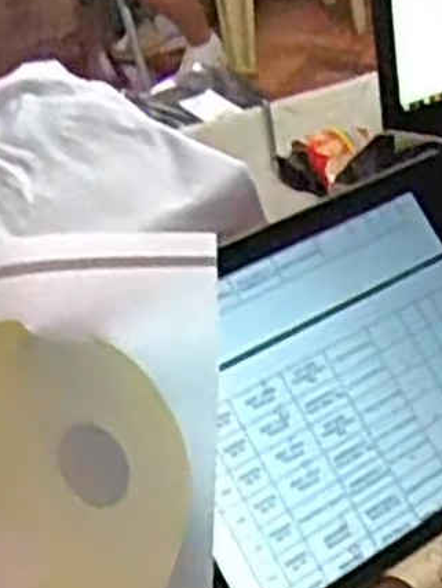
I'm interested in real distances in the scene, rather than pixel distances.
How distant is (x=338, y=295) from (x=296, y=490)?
98 millimetres

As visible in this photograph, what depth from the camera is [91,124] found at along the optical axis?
683 mm

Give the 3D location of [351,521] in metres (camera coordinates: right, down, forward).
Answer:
(0.059, 0.102, 0.478)

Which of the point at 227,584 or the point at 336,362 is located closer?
the point at 227,584

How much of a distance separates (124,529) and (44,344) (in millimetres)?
89

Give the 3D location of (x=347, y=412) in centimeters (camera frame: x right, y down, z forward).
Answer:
(5.9, 5.5, 49.6)

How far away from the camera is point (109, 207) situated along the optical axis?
61.8 centimetres

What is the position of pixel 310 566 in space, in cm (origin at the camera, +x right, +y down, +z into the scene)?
(3.9, 11.8, 46.6)

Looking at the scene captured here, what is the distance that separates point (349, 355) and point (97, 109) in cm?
28.2

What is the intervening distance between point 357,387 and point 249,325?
60 millimetres

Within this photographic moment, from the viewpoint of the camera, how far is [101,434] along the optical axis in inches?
16.72

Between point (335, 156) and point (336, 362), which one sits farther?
point (335, 156)

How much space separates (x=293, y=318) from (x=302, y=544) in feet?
0.339

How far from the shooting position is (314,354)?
499 mm

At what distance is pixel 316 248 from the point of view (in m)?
0.516

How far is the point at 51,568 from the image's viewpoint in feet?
1.326

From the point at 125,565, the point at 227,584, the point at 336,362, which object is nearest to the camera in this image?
the point at 125,565

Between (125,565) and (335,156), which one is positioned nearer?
(125,565)

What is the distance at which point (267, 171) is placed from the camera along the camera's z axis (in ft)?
2.781

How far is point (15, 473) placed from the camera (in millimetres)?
429

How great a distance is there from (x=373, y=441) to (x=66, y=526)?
15.6cm

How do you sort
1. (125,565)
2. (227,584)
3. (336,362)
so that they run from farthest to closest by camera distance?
(336,362) → (227,584) → (125,565)

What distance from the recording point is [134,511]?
16.07 inches
